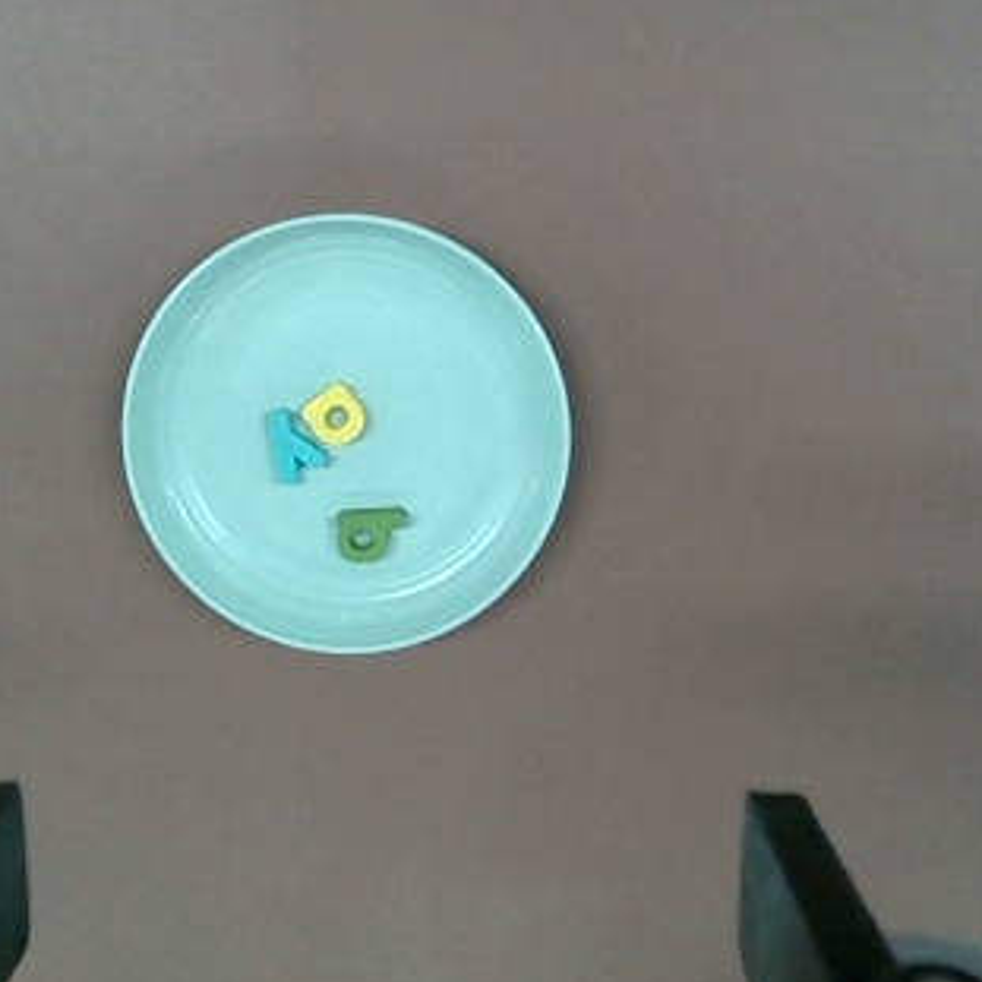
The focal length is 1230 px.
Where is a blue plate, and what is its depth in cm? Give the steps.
Position in the image: (380, 307)
Edges: (124, 434), (569, 434)
Size in the image = 569 − 124 = 445 px
True size ≈ 19.9 cm
Distance from the camera = focal length × true size / size in the image = 1230 × 19.9 / 445 = 55.0 cm
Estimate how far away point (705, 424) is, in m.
0.563
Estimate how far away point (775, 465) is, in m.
0.565
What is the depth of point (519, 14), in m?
0.539
